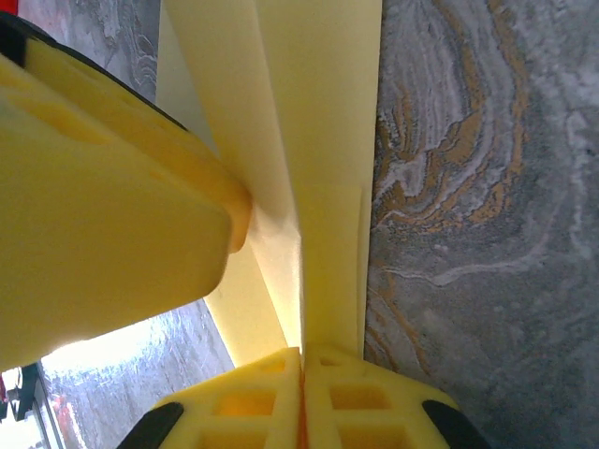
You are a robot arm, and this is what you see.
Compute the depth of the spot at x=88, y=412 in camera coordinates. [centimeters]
22.0 centimeters.

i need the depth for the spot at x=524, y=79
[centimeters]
6.2 centimeters.

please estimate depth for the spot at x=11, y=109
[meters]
0.043 meters.

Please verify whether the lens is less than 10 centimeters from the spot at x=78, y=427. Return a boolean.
False

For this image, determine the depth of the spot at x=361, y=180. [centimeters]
8.2 centimeters.

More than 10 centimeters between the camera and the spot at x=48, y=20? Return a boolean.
True

